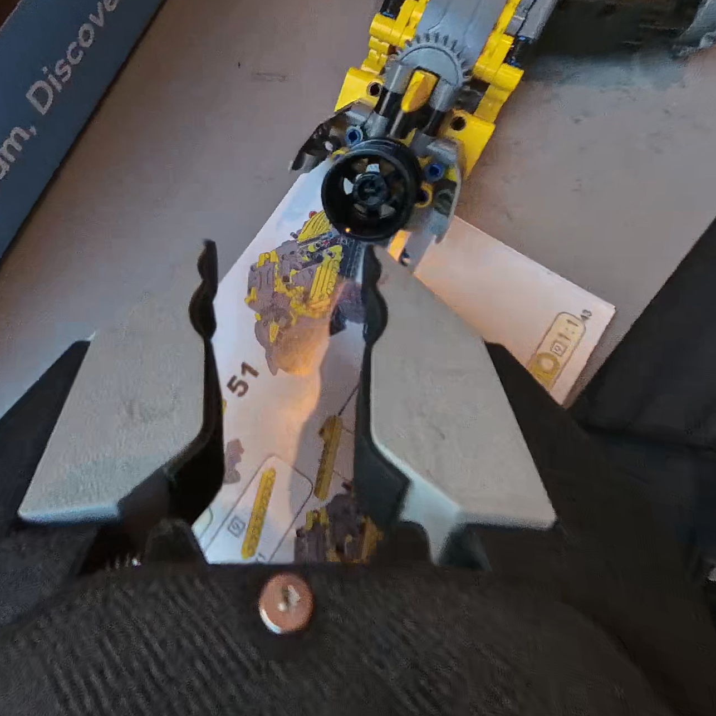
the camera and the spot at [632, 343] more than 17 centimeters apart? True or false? True.
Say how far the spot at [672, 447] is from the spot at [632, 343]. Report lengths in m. That's roughly 0.060 meters.
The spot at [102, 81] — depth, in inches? That's 6.3 inches.
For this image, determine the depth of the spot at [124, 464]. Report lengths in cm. I'd say 6.7 centimeters.
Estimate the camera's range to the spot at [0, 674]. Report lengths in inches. The camera is 1.8 inches from the spot at [0, 674].
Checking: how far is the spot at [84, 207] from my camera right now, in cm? Maybe 16.3 centimeters.
